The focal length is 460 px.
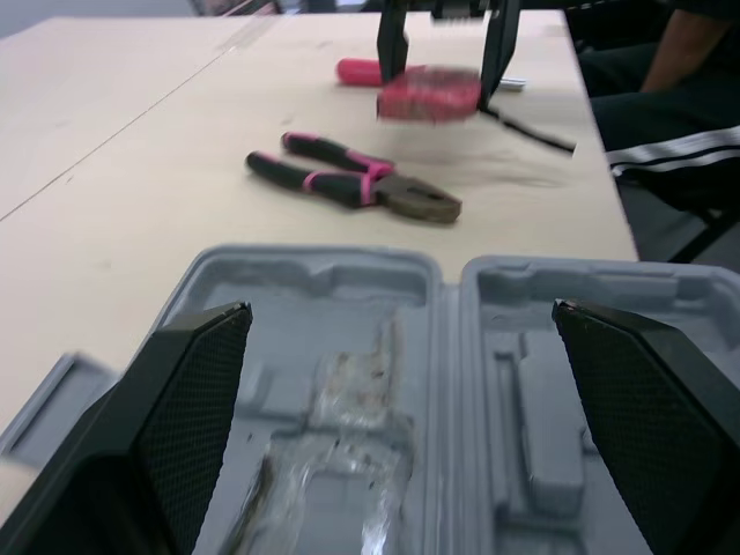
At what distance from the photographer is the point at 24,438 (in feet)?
0.547

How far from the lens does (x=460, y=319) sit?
0.615ft

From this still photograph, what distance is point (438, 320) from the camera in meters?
0.189

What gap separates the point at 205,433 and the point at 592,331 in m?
0.072

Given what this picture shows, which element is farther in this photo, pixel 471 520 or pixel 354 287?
pixel 354 287

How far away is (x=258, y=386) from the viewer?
17.4 cm

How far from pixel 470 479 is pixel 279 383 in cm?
7.8

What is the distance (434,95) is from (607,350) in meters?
0.209

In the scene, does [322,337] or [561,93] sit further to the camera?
[561,93]

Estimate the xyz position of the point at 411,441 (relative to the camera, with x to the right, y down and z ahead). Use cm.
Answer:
(1.5, 5.5, 15.4)

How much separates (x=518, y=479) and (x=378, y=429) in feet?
0.156

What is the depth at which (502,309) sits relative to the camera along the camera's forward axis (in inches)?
7.77

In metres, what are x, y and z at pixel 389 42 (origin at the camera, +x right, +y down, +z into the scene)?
(0.014, -0.153, 0.295)

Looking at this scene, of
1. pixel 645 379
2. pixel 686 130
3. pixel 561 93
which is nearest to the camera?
pixel 645 379

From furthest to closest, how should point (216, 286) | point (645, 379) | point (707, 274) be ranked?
point (216, 286), point (707, 274), point (645, 379)

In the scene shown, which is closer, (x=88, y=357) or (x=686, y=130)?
(x=88, y=357)

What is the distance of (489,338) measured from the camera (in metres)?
0.182

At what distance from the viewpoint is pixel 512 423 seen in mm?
154

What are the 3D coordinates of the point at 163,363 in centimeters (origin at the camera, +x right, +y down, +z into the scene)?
(-3.0, 1.3, 6.7)

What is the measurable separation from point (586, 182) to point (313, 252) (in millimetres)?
175

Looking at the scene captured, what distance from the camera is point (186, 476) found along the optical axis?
68 mm

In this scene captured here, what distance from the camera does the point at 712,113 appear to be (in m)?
0.789

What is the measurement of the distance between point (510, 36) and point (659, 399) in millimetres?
253
